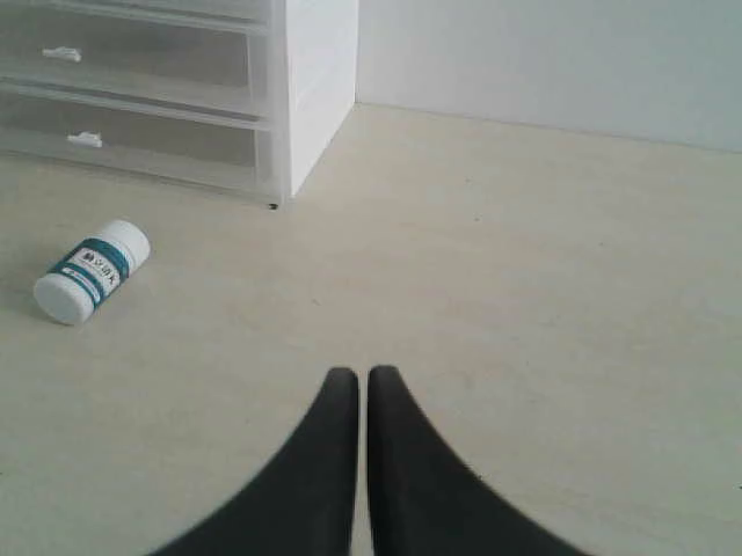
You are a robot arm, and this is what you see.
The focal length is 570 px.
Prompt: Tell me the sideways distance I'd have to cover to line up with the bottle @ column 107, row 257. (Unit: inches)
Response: Left: 6.5 inches

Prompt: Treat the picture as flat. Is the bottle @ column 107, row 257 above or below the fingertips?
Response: Above

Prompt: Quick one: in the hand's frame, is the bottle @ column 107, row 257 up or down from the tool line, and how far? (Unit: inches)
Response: Down: 2.3 inches

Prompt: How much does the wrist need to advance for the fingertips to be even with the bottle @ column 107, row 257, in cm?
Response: ~24.5 centimetres

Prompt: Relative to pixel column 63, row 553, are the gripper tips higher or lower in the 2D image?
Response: Higher

